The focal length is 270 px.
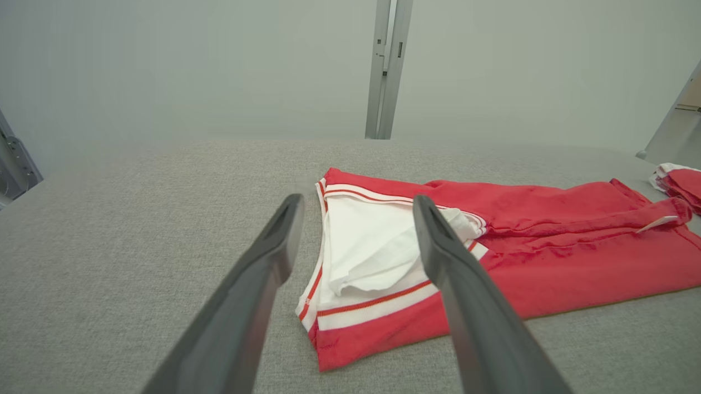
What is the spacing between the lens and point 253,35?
63.0 cm

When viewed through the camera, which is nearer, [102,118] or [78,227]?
[78,227]

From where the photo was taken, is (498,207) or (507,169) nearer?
(498,207)

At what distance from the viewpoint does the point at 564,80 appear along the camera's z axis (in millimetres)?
755

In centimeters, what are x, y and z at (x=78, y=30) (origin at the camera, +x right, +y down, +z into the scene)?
(-63.9, -39.1, 58.4)

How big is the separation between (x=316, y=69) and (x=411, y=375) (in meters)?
0.69

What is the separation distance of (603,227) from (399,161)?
0.806 ft

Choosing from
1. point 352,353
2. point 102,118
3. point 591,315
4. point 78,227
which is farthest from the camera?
point 102,118

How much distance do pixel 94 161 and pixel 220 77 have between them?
39.7 cm

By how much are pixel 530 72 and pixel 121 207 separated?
0.94 m

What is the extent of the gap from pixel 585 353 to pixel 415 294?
135mm

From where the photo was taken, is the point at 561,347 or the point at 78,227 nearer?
the point at 561,347

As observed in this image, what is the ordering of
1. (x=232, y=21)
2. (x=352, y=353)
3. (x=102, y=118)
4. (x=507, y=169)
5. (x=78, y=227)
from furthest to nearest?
1. (x=102, y=118)
2. (x=232, y=21)
3. (x=507, y=169)
4. (x=78, y=227)
5. (x=352, y=353)

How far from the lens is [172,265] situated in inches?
9.07

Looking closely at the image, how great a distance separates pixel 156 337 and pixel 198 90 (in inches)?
26.86

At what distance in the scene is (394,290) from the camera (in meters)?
0.20

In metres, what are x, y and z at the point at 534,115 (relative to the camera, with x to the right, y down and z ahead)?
(0.565, -0.251, 0.811)

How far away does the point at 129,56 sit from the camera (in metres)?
0.63

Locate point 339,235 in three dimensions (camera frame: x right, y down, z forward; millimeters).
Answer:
(-10, 35, 249)

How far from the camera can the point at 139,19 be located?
1.923 feet

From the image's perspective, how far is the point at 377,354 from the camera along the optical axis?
0.622 ft

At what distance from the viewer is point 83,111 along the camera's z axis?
693 mm

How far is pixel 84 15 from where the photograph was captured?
1.861 feet
